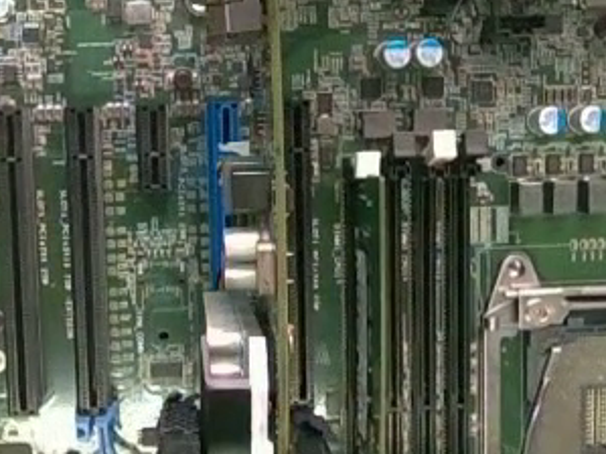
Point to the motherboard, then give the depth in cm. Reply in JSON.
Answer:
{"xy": [140, 242], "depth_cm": 23.4}

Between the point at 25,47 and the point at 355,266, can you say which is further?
the point at 355,266

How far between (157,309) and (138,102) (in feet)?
0.203

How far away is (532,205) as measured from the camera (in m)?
0.245

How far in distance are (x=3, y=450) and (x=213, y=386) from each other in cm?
13.3

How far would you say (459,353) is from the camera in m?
0.251

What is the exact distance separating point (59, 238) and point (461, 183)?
11.9 cm

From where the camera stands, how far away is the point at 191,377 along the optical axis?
0.242 metres

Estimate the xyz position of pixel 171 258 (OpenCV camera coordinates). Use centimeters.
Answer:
(-3.9, 0.9, 23.6)

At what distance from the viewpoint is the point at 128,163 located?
0.759 feet

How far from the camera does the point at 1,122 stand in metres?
0.216

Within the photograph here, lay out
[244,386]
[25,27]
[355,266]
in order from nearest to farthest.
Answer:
[244,386] → [25,27] → [355,266]

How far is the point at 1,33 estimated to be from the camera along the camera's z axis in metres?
0.221

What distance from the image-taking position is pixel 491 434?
0.844ft

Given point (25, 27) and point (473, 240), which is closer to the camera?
point (25, 27)

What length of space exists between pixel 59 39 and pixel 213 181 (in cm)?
6.1

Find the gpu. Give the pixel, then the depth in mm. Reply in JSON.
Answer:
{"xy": [242, 375], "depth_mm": 137}

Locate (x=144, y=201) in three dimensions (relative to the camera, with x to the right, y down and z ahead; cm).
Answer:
(-4.7, -0.8, 23.3)

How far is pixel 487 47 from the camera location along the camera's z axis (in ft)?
0.800
